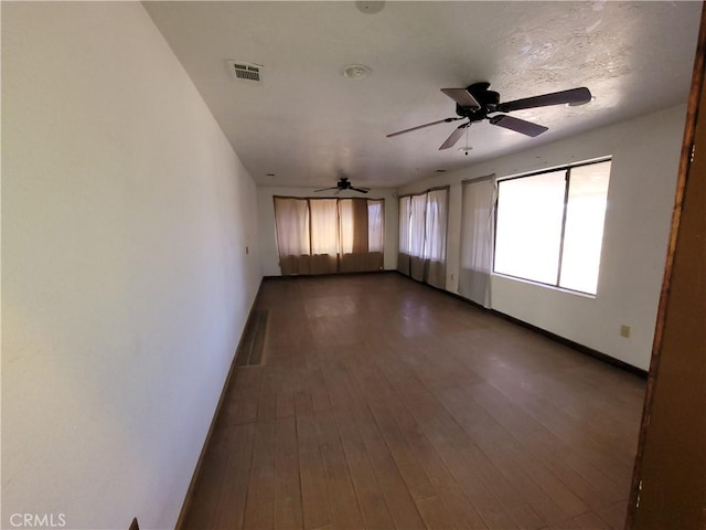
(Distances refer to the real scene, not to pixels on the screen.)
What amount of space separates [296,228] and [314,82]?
17.2 ft

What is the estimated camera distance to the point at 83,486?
740 mm

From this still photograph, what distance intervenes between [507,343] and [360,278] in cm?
408

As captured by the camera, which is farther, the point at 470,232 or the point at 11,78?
the point at 470,232

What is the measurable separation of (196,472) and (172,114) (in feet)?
6.60

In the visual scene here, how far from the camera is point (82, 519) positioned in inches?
28.9

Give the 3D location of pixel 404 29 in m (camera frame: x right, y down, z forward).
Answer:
(0.25, -1.14, 1.32)

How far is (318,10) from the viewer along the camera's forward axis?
47.0 inches

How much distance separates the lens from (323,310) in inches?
181

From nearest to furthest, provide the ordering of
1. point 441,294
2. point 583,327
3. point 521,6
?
1. point 521,6
2. point 583,327
3. point 441,294

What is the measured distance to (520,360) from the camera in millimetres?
2920

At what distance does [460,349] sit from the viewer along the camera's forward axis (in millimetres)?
3170

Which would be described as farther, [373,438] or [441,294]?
[441,294]

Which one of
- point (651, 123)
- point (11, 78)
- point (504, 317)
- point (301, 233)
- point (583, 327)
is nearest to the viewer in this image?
point (11, 78)

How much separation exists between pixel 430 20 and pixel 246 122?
180 centimetres

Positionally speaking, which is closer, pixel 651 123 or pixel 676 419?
pixel 676 419

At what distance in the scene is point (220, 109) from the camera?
2205mm

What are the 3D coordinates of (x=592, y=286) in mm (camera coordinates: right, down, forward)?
(2721, 244, 3100)

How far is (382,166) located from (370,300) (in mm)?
2398

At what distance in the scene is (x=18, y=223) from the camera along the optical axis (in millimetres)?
585

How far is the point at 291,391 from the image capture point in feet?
7.84

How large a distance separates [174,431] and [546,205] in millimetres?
4419

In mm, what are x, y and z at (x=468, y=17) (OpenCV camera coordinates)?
(529, -1136, 1254)
